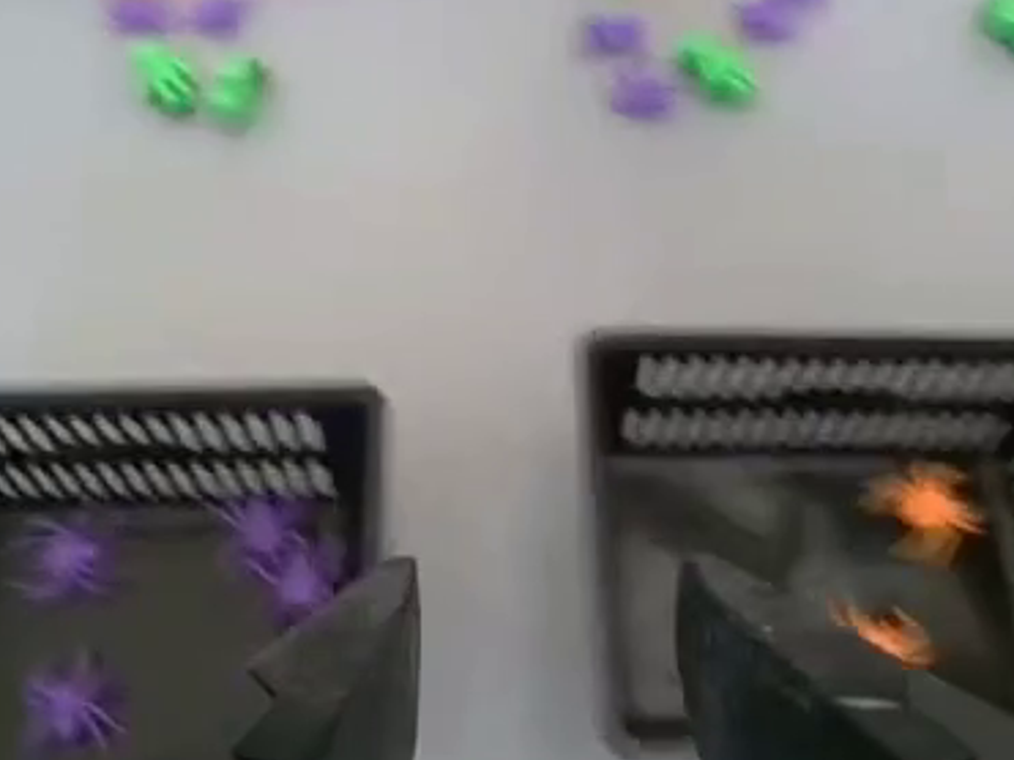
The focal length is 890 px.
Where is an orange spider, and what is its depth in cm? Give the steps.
Position in the image: (916, 498)
Endpoints: (903, 476), (955, 546)
Apparent size = √((955 - 903)² + (546 - 476)²) = 87 px
Real size ≈ 2.7 cm
Depth = focal length × real size / apparent size = 890 × 2.7 / 87 = 27.6 cm
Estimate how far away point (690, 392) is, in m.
0.26
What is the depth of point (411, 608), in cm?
9.2
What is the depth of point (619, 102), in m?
0.35
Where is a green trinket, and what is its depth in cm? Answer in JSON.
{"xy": [165, 69], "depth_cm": 34.8}
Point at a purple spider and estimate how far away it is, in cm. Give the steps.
Position in the image: (72, 695)
Endpoints: (25, 703), (120, 696)
Apparent size = √((120 - 25)² + (703 - 696)²) = 95 px
Real size ≈ 2.7 cm
Depth = focal length × real size / apparent size = 890 × 2.7 / 95 = 25.3 cm
